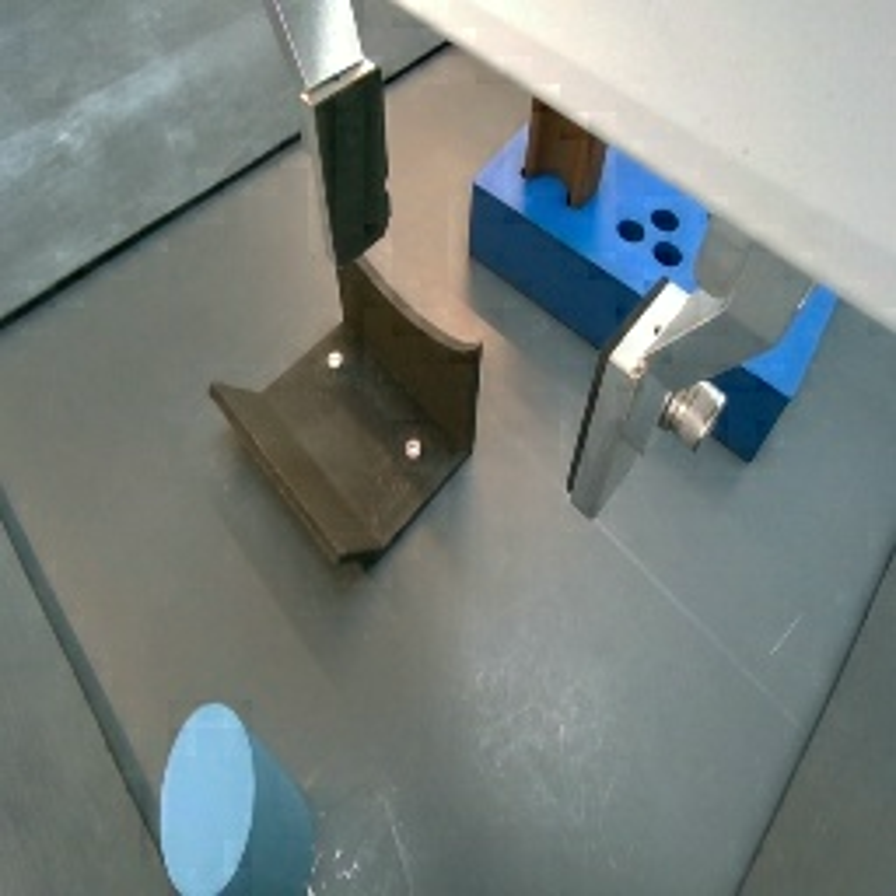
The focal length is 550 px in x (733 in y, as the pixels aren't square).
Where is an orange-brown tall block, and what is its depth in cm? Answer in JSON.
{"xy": [558, 162], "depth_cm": 37.8}
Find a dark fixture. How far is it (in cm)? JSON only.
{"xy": [351, 428], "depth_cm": 34.5}
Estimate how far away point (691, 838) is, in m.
0.253
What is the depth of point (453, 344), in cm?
30.0
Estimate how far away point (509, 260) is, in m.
0.400
